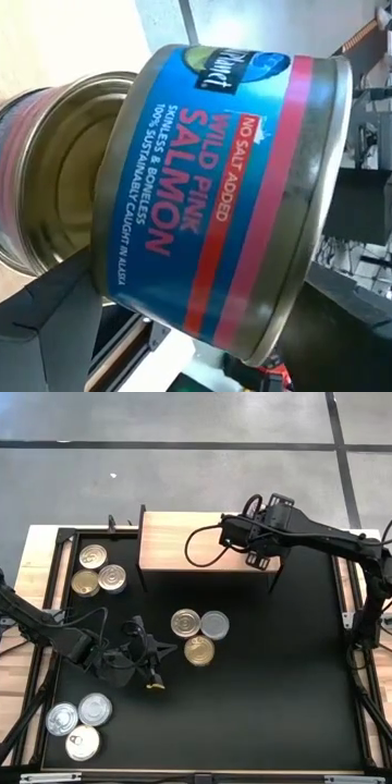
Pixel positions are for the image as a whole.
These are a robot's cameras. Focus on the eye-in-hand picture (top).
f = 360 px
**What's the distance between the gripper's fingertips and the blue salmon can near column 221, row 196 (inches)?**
1.6 in.

